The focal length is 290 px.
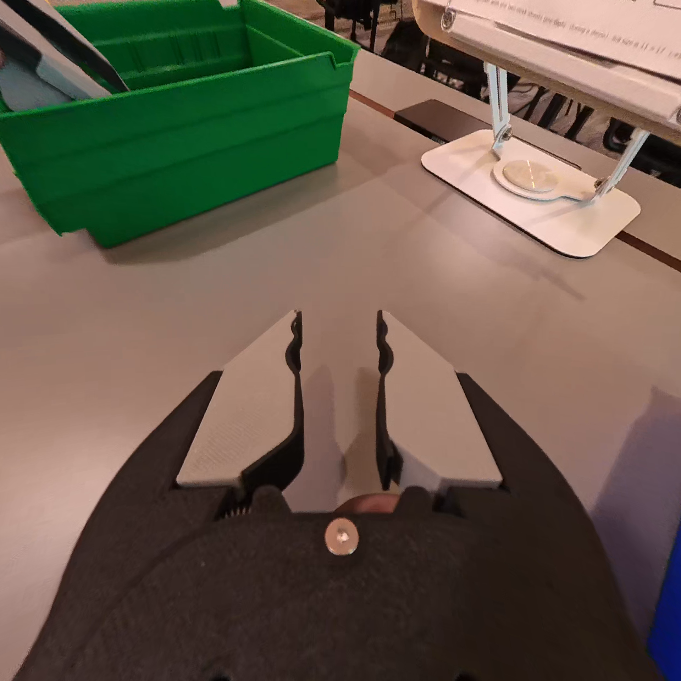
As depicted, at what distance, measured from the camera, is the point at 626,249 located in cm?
29.7

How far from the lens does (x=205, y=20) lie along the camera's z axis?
327 mm

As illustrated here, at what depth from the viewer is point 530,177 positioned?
33.6 cm

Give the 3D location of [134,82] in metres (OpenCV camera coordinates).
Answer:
(-0.231, -0.291, 0.322)

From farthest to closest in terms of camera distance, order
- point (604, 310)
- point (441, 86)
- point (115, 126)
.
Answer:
point (441, 86) > point (604, 310) > point (115, 126)

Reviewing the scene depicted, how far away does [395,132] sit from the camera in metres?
0.40

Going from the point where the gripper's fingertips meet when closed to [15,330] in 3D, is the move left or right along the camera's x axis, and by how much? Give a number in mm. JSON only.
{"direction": "left", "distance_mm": 232}

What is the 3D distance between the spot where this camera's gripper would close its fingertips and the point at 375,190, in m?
0.23

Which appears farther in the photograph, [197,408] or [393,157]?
[393,157]

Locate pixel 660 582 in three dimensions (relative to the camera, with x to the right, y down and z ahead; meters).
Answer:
(0.171, 0.129, 0.153)

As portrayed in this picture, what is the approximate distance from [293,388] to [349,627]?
0.181 feet

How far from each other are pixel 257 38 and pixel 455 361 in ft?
1.47

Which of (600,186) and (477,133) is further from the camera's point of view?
(477,133)

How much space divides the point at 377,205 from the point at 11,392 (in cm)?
33.2

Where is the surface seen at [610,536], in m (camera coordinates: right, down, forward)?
(0.153, 0.111, 0.162)

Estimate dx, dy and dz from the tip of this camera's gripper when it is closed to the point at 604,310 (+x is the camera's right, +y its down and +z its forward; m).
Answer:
(0.233, -0.012, 0.099)

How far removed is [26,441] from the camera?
0.550 feet

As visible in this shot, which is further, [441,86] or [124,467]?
[441,86]

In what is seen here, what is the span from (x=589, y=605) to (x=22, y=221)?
42.2 cm

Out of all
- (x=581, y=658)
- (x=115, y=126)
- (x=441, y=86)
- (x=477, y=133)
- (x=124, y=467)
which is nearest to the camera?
(x=581, y=658)

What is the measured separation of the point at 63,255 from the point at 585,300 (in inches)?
17.97

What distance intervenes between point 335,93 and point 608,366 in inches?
13.42

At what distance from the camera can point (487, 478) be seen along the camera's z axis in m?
0.06

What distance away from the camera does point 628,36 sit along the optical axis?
18.1 centimetres

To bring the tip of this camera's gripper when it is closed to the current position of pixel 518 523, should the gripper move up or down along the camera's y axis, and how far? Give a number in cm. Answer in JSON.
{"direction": "down", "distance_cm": 5.0}

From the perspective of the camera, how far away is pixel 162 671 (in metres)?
0.04

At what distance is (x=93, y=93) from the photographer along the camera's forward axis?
0.23 metres
